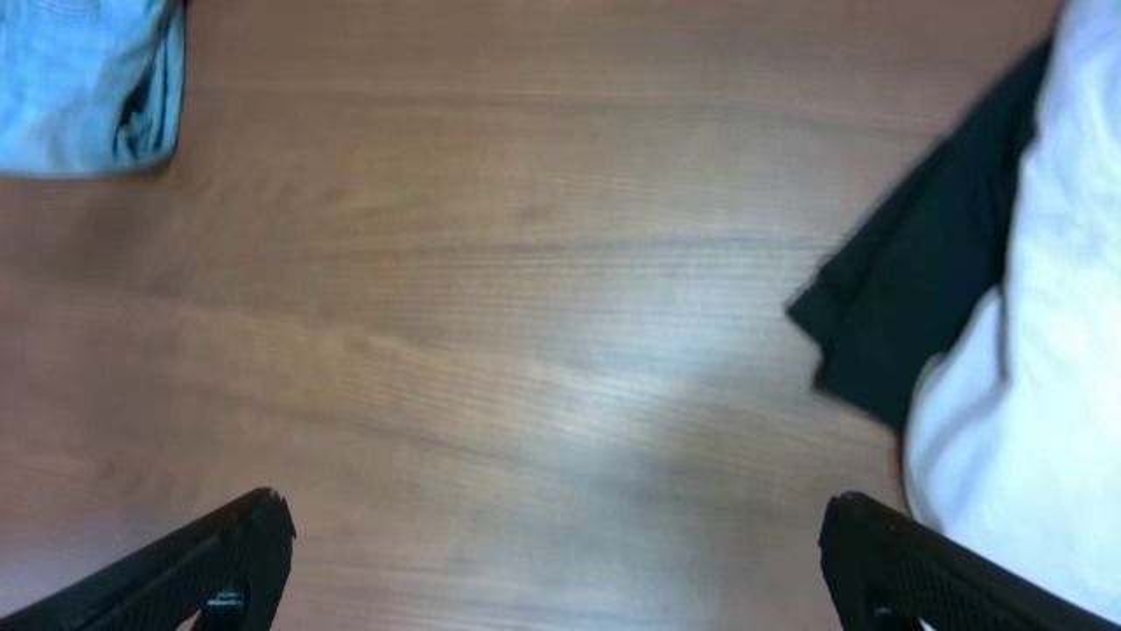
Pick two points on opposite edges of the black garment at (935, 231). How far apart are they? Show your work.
Actual size ≈ 26.1 cm
Edge pixels: (829, 393), (1047, 62)
Size in pixels = √((1047 - 829)² + (393 - 62)²) = 396 px
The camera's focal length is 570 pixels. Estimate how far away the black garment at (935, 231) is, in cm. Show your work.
Depth = focal length × actual size / size in pixels = 570 × 26.1 / 396 = 37.6 cm
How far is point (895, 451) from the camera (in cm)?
38.3
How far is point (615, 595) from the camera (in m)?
0.417
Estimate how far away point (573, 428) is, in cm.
43.5
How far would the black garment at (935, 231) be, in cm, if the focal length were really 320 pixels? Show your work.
Depth = focal length × actual size / size in pixels = 320 × 26.1 / 396 = 21.1 cm
